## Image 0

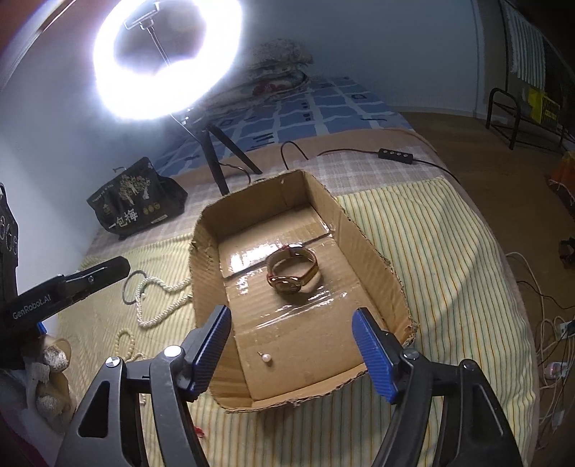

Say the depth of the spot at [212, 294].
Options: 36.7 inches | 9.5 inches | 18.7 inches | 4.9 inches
9.5 inches
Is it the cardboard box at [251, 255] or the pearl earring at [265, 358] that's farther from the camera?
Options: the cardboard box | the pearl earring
the cardboard box
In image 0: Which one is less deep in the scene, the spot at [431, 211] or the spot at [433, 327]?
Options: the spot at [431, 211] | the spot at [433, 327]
the spot at [433, 327]
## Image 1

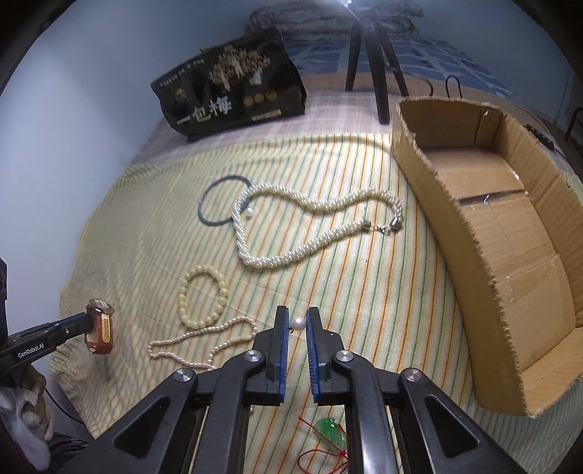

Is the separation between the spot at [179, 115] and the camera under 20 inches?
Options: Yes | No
Yes
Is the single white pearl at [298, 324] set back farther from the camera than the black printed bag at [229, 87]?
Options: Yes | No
No
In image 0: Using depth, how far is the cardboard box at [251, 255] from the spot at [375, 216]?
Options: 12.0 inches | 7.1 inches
7.1 inches
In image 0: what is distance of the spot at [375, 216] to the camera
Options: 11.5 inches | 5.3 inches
11.5 inches
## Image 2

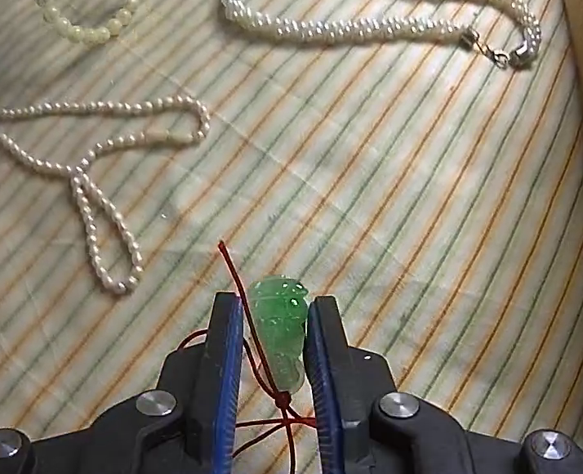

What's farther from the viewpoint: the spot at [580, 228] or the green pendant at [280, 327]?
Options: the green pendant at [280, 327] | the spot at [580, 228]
the spot at [580, 228]
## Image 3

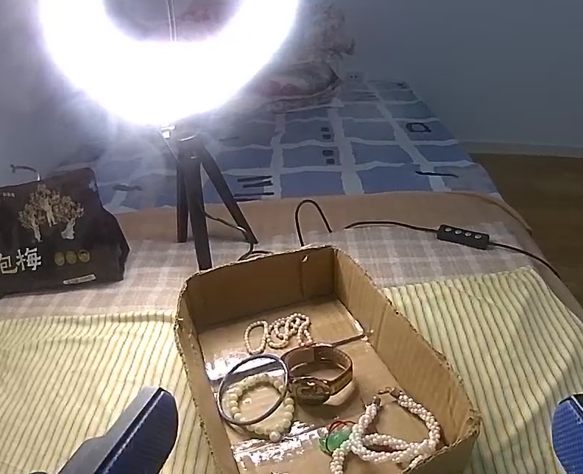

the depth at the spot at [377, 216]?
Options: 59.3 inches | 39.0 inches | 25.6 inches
25.6 inches
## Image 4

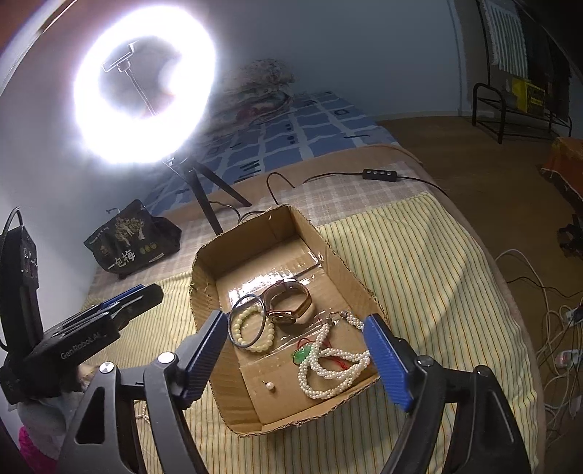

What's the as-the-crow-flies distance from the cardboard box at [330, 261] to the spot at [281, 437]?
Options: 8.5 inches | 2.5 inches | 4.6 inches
8.5 inches
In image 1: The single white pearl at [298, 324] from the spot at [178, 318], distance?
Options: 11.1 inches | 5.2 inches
5.2 inches
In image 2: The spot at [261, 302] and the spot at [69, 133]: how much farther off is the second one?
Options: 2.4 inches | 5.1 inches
2.4 inches
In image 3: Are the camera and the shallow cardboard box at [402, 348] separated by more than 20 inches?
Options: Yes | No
No
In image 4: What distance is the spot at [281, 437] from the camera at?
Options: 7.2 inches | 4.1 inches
7.2 inches
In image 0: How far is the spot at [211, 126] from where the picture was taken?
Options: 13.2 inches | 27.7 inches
13.2 inches
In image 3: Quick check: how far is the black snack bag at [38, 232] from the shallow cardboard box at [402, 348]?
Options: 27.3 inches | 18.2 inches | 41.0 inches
18.2 inches
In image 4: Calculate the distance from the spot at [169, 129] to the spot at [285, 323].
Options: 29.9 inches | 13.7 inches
13.7 inches
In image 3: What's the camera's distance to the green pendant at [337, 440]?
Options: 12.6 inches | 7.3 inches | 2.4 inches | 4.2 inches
12.6 inches
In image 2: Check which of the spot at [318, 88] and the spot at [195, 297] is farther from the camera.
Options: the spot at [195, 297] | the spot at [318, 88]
the spot at [318, 88]
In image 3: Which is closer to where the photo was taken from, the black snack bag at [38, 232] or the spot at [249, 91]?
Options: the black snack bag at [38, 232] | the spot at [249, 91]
the black snack bag at [38, 232]
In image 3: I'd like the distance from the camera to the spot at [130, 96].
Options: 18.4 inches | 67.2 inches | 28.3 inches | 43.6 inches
18.4 inches
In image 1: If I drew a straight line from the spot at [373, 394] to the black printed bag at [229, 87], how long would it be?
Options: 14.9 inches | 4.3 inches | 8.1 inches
14.9 inches
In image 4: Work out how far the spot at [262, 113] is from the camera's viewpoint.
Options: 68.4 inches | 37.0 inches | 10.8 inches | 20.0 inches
37.0 inches
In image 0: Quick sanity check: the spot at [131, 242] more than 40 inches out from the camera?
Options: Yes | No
No
